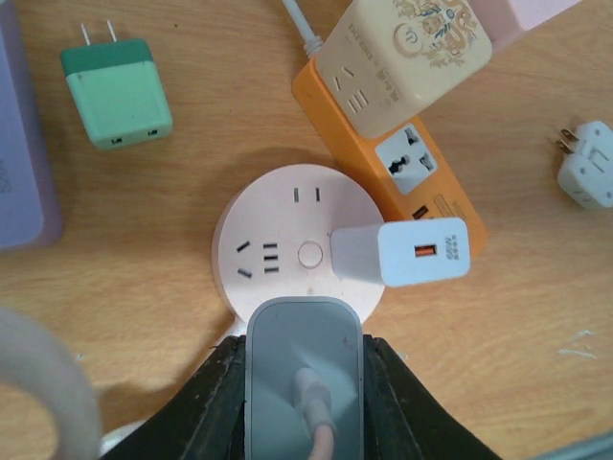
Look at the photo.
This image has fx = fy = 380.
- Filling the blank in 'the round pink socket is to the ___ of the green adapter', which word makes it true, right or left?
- Right
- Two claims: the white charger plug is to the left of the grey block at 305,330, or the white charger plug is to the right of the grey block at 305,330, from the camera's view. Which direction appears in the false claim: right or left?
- Left
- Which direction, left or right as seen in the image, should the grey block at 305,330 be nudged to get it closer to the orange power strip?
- Right
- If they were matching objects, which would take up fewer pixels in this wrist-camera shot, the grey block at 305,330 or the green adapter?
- The green adapter
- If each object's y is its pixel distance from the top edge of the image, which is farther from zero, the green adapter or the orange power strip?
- The orange power strip
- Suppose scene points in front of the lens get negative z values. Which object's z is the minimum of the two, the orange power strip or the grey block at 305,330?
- The orange power strip
